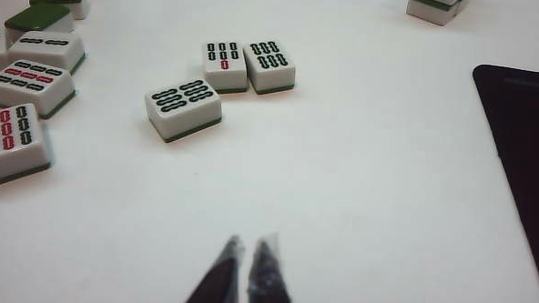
Does the nearby spare tiles appear on the left or right relative to the tool tip?
Answer:
left
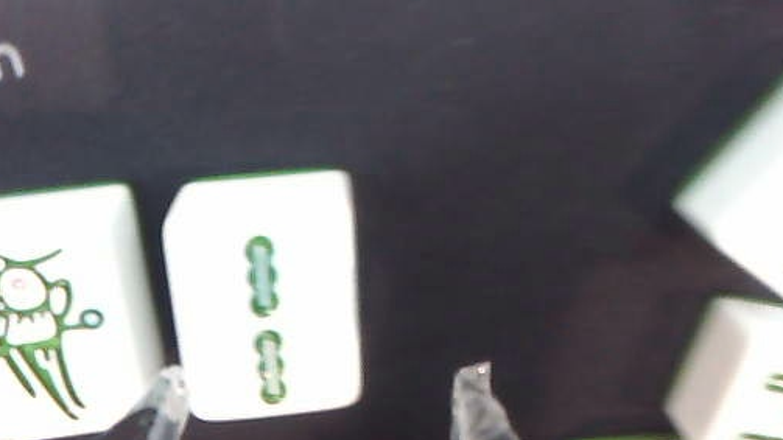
Does the two-bamboo tile located at x=263, y=288 appear on the left or right relative to the tool tip?
Answer:
left
